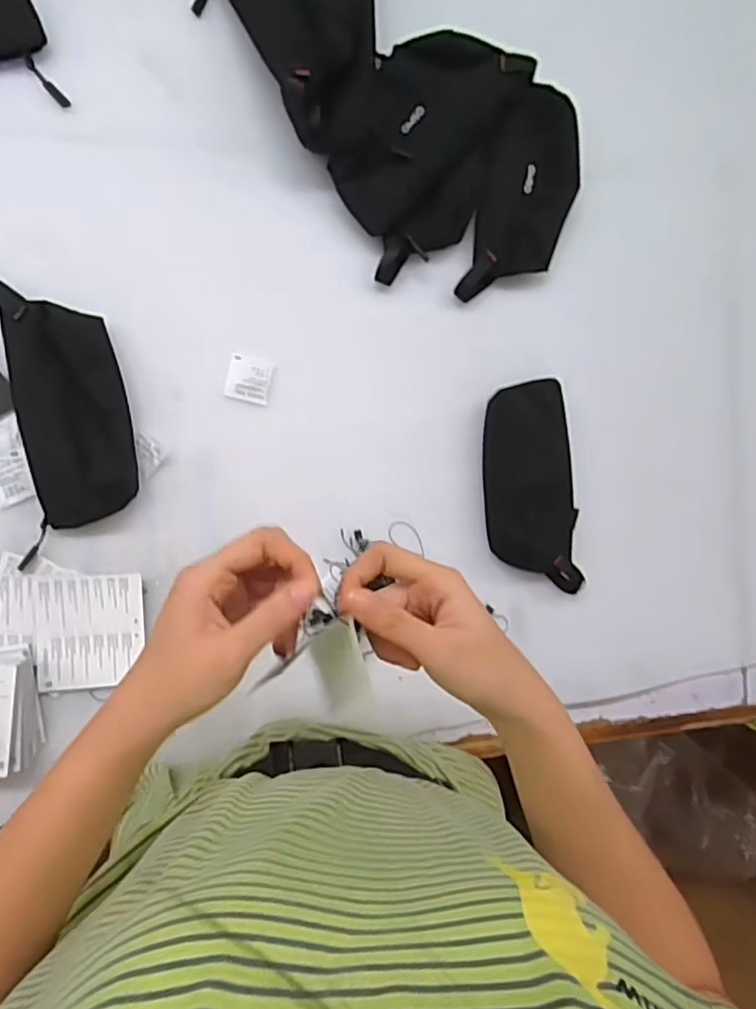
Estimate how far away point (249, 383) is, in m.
0.562
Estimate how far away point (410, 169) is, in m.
0.536
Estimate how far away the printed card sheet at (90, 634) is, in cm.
53.5
